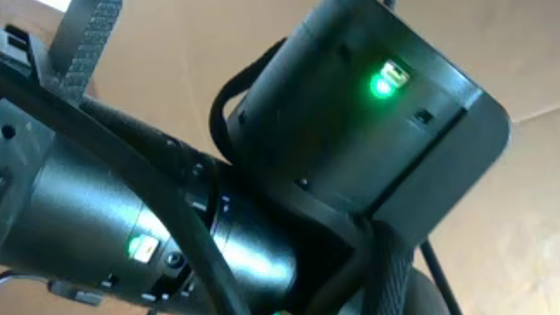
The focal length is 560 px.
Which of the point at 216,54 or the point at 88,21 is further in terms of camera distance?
the point at 216,54

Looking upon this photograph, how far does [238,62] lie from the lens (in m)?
0.930

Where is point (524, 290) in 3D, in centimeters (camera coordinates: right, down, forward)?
(34.5, 18.8, 78.6)

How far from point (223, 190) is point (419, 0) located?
0.768 m

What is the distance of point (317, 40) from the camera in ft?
0.530

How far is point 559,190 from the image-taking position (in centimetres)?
78.8

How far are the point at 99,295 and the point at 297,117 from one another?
8.4cm

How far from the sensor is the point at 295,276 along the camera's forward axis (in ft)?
0.625

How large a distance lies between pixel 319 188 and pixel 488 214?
0.701 meters

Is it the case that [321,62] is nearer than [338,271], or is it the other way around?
[321,62]

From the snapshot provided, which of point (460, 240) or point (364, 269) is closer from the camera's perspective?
point (364, 269)

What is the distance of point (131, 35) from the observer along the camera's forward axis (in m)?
0.976

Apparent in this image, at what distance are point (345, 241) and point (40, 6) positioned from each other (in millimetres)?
843

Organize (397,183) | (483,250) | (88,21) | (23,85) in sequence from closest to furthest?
(23,85), (88,21), (397,183), (483,250)

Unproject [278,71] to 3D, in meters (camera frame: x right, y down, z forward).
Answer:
(-0.001, -0.026, 0.171)

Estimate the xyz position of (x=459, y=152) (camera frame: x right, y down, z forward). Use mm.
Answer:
(52, -1, 166)

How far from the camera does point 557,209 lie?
0.786 metres

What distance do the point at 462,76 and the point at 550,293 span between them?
73.6 centimetres

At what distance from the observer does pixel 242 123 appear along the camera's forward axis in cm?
17.6

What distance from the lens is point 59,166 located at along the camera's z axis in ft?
0.476

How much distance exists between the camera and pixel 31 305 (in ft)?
2.107

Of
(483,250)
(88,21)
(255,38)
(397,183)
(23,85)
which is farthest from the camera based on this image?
(255,38)

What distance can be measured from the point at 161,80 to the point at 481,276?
59.8cm
